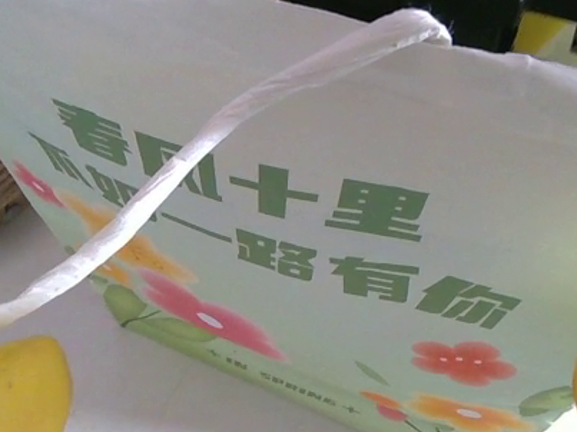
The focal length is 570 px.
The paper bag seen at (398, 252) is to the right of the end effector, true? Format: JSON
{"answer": true}

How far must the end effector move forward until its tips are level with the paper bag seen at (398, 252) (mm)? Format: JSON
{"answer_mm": 33}

